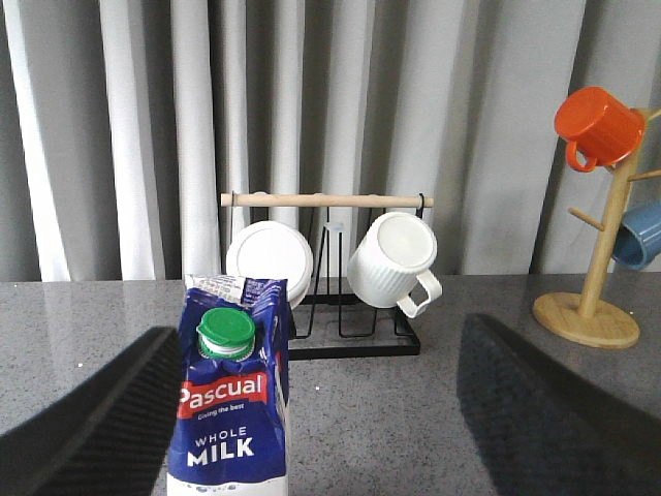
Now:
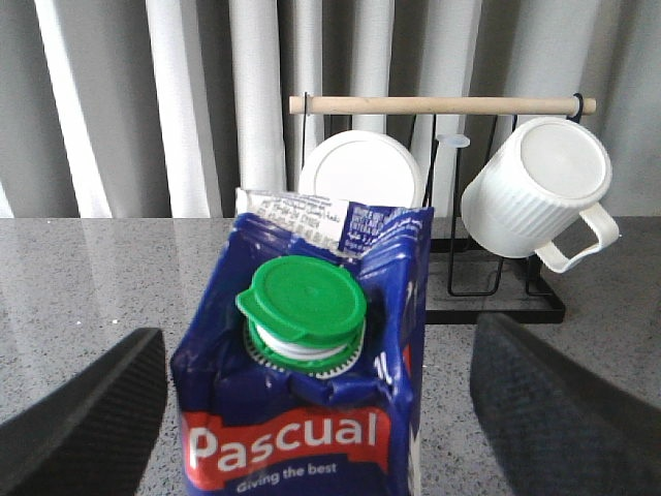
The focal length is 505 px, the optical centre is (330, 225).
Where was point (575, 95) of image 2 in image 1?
[420, 195]
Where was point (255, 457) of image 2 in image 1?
[206, 401]
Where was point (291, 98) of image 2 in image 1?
[222, 195]
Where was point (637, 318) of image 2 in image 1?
hidden
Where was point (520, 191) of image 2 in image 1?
[377, 262]
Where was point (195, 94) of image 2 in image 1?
[147, 183]
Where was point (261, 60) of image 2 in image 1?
[201, 159]
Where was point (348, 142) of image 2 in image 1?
[260, 229]
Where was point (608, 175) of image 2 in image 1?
[435, 250]
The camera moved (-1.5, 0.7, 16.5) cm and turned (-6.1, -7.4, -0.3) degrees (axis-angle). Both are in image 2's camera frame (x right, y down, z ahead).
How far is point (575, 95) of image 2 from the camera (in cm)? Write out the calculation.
In image 1: (420, 195)
Lens distortion: small
Without the rotation = (420, 195) rotated by (6.1, 7.4, 0.3) degrees = (491, 139)
Parallax in x = 491 − 575 = -84 px
Pixels from centre = 491 − 330 = 161 px
Depth = (focal length × move right − pixels from centre × move ahead) / parallax = (505 × (-1.5) − 161 × 16.5) / (-84) = (-757.5 − 2656.5) / (-84) = -3414 / (-84) = 40.6 cm
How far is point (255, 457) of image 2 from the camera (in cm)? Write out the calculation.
In image 1: (206, 401)
Lens distortion: small
Without the rotation = (206, 401) rotated by (6.1, 7.4, 0.3) degrees = (275, 339)
Parallax in y = 339 − 457 = -118 px
Pixels from centre = 339 − 225 = 114 px
Depth = (focal length × move down − pixels from centre × move ahead) / parallax = (505 × 0.7 − 114 × 16.5) / (-118) = (353.5 − 1881) / (-118) = -1527.5 / (-118) = 12.9 cm
